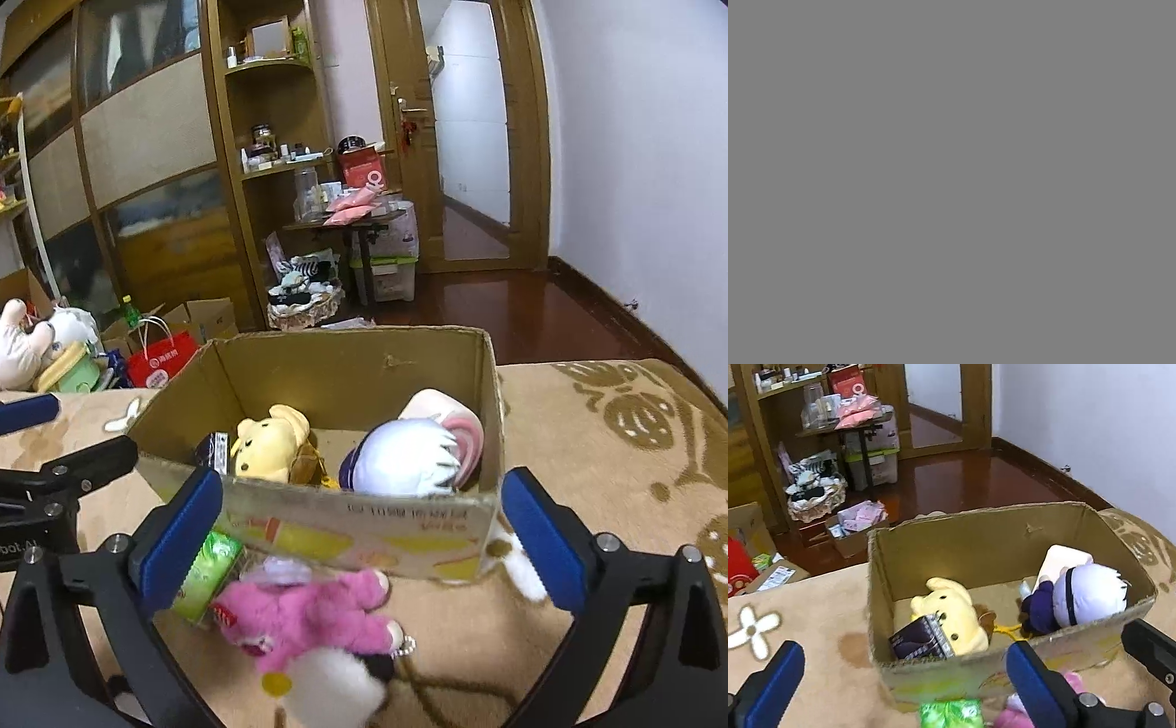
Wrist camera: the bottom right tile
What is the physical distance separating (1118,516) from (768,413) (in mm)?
1308

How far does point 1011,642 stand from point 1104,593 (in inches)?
4.58

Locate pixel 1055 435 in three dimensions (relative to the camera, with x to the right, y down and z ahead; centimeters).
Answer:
(65.9, -68.3, 149.3)

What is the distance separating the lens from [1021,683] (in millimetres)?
96

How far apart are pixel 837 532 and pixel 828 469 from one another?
0.389 meters

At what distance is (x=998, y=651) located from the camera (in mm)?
155

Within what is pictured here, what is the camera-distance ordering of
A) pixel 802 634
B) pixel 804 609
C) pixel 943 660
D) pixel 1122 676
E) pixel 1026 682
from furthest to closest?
pixel 804 609 → pixel 802 634 → pixel 1122 676 → pixel 943 660 → pixel 1026 682

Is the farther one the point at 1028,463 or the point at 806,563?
the point at 1028,463

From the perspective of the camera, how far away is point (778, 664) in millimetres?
75

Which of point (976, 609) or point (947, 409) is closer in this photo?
point (976, 609)

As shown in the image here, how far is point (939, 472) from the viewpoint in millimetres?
1740

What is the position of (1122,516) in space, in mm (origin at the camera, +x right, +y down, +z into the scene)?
(367, -69, 494)

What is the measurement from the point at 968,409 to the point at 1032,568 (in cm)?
183.2

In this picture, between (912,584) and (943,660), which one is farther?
(912,584)

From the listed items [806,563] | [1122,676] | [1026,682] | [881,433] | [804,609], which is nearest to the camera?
[1026,682]

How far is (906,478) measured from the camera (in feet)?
5.427

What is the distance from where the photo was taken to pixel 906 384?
1.566 metres

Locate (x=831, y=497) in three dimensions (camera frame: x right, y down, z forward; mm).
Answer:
(-508, -218, 1076)

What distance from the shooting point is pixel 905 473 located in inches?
67.55

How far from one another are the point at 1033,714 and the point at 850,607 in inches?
10.72

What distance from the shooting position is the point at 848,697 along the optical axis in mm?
216

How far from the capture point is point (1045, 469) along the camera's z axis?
1664mm

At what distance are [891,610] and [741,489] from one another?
3.876ft
